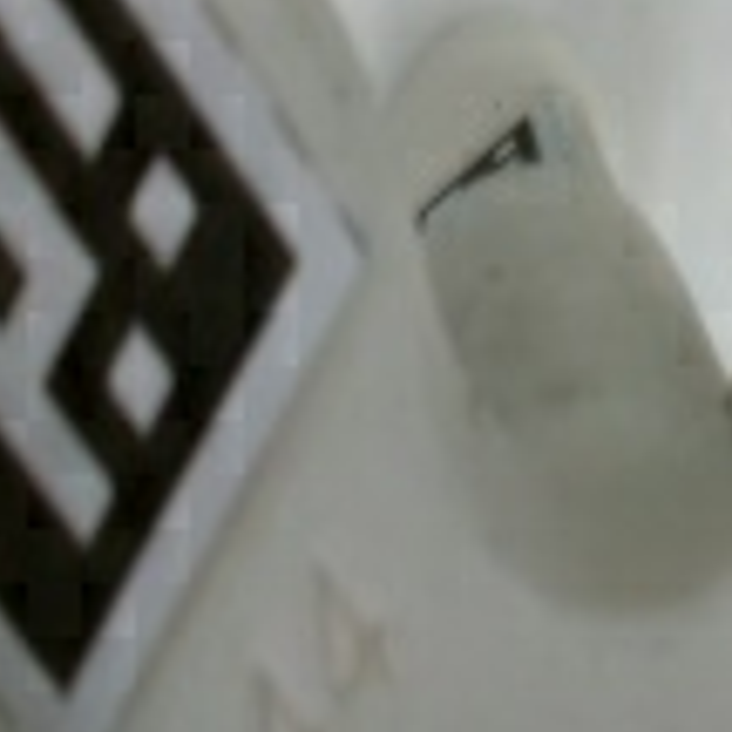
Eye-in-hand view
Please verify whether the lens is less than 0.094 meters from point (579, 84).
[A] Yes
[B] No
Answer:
B
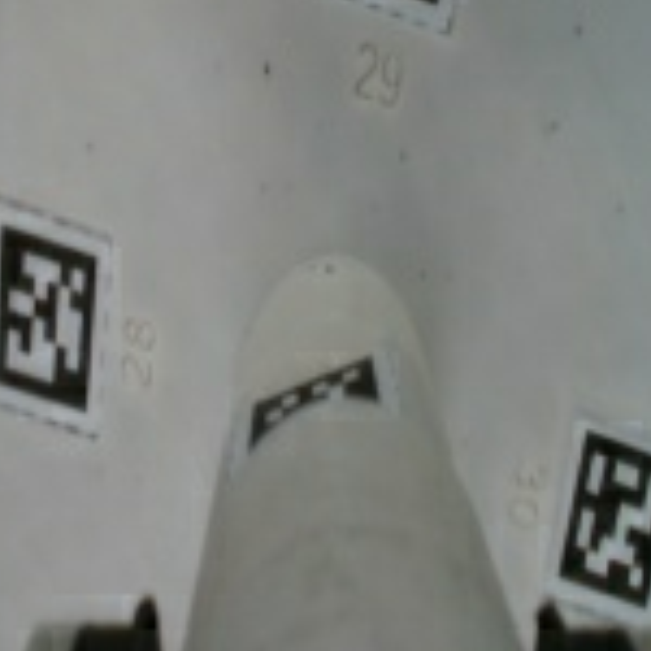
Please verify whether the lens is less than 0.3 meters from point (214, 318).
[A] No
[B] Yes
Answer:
B
